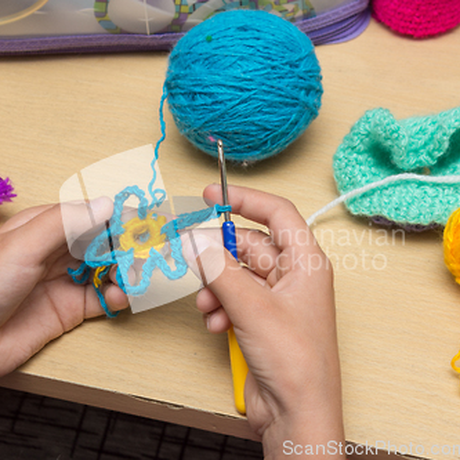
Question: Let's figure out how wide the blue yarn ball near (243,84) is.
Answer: About 8.3 centimeters, judging by the image.

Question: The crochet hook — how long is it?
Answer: Approximately 13.0 centimeters.

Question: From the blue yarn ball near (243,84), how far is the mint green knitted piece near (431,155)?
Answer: Roughly 10.9 centimeters in a straight line.

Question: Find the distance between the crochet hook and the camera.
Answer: Its depth is about 39.9 centimeters.

